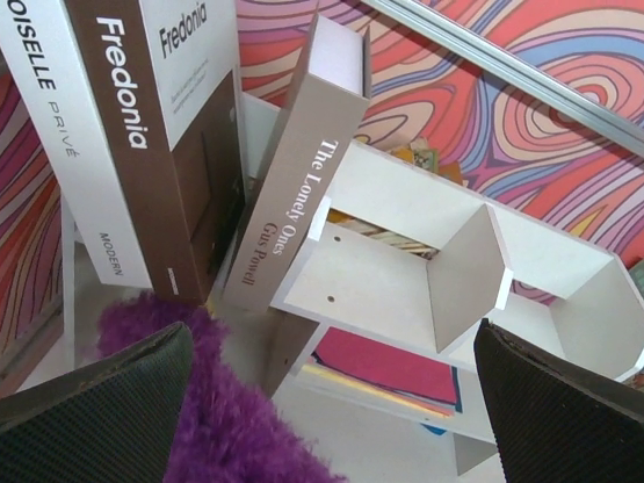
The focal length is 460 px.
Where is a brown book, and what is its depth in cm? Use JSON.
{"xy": [328, 98], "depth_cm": 27.4}
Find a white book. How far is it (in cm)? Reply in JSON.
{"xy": [34, 35], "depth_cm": 23.8}
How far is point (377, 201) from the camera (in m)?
0.507
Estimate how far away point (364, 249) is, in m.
0.543
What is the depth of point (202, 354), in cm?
42.4
